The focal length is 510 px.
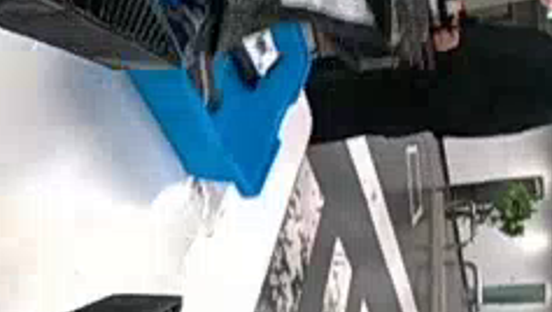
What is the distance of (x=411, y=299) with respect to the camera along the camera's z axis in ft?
19.252

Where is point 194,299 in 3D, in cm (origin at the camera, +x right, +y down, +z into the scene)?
(-8.4, 15.2, 54.6)

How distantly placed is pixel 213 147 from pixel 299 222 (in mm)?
2444

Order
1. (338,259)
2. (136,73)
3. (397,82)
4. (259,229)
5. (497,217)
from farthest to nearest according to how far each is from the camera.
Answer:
(497,217) > (338,259) > (397,82) > (259,229) > (136,73)

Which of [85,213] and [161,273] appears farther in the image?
[161,273]

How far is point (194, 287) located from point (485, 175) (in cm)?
968.0

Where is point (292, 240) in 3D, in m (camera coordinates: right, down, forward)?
(0.095, 0.467, 2.772)

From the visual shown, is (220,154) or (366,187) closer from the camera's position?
(220,154)

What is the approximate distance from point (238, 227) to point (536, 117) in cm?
126.3

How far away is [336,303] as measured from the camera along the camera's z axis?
10.904ft

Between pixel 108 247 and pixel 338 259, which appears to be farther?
pixel 338 259

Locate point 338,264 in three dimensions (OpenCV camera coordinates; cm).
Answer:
(44.2, 75.7, 348.0)

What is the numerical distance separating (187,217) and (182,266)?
5.3 cm

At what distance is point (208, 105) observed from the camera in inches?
22.42

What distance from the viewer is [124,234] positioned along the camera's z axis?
468 millimetres

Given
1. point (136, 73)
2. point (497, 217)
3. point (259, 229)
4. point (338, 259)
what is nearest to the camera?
point (136, 73)

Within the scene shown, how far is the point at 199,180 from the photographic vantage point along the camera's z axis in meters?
0.589

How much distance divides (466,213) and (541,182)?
1.521m

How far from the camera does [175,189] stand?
54.7cm

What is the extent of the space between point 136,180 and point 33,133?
112mm

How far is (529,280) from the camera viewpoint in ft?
29.554

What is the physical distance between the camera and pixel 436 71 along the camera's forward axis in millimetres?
1561

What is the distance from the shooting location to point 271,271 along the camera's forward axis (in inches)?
97.12
